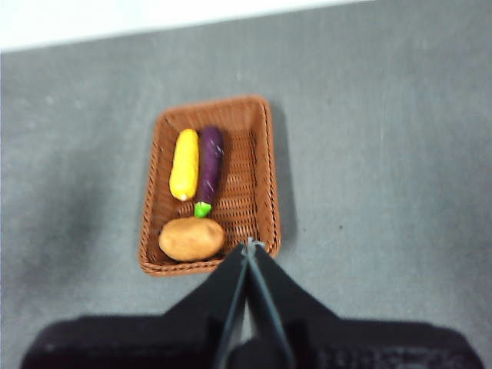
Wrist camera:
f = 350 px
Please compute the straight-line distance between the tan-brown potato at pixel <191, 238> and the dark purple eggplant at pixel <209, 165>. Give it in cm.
Straight line: 12.8 centimetres.

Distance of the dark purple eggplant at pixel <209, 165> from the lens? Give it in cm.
Its depth is about 53.8 centimetres.

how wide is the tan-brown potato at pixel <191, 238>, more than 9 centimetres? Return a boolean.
False

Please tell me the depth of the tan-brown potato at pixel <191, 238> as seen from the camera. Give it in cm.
The camera is 46.2 centimetres from the tan-brown potato at pixel <191, 238>.

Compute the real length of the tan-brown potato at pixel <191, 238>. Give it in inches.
Best guess, 3.5 inches.

